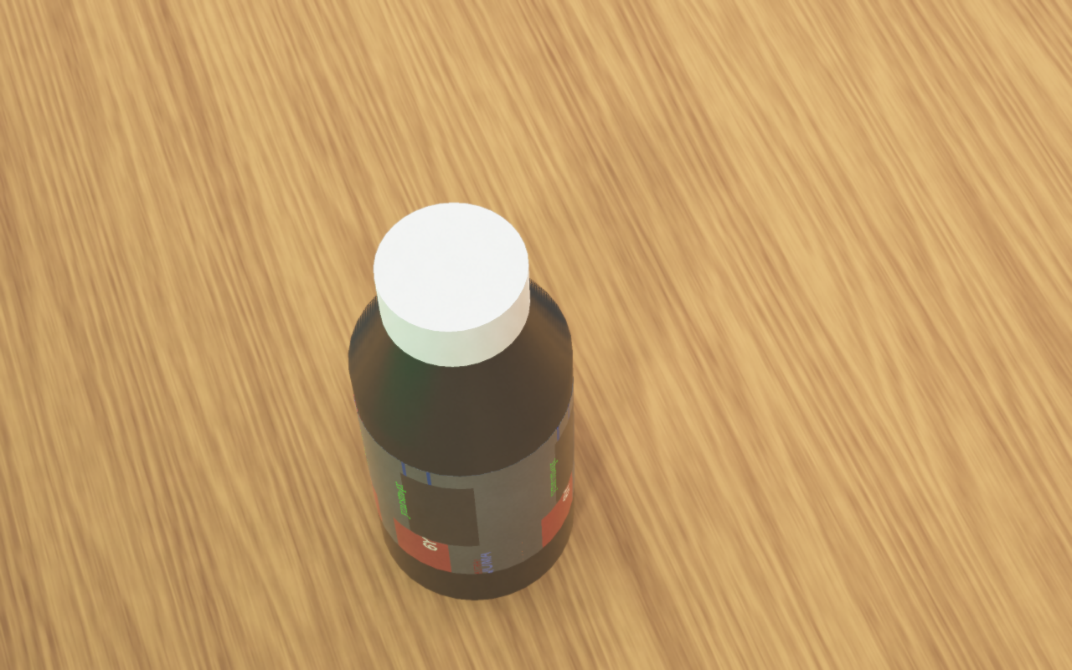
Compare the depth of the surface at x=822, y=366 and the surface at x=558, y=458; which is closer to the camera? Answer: Going with the surface at x=558, y=458.
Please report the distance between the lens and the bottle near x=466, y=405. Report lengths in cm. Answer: Somewhere near 37.7 cm.
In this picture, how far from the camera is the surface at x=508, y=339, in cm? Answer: It's roughly 37.1 cm from the lens.
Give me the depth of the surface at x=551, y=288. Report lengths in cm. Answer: About 49.1 cm.
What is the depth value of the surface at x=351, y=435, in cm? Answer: Around 46.9 cm.
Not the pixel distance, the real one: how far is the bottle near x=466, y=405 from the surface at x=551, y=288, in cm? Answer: It comes to 11.8 cm.
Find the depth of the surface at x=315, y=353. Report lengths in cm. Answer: The camera is 48.2 cm from the surface at x=315, y=353.
